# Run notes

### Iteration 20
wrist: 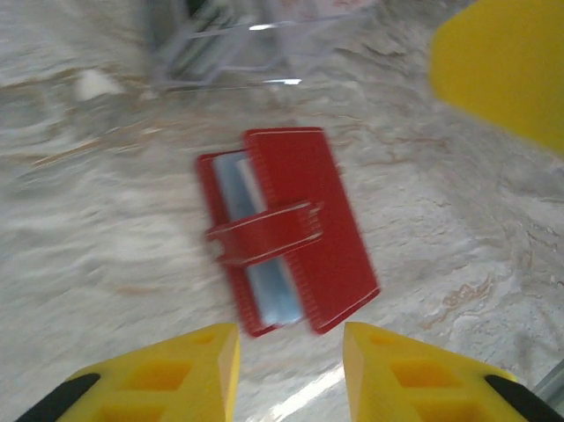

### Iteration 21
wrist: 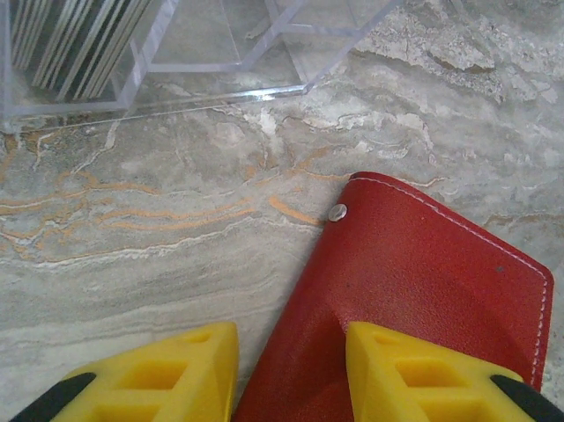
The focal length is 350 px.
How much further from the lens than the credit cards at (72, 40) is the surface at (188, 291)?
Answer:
Looks like 2.1 cm.
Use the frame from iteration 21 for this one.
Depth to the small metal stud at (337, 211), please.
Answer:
Somewhere near 10.9 cm.
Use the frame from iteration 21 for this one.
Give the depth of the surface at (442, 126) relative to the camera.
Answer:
It's roughly 14.3 cm from the lens.
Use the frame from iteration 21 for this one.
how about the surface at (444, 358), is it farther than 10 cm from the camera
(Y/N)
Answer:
N
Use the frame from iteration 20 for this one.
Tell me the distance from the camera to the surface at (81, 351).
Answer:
I'd say 16.0 cm.
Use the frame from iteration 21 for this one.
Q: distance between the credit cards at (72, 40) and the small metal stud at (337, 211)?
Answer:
My estimate is 8.1 cm.
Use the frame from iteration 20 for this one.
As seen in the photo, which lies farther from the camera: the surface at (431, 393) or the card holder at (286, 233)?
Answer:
The card holder at (286, 233) is the farther one.
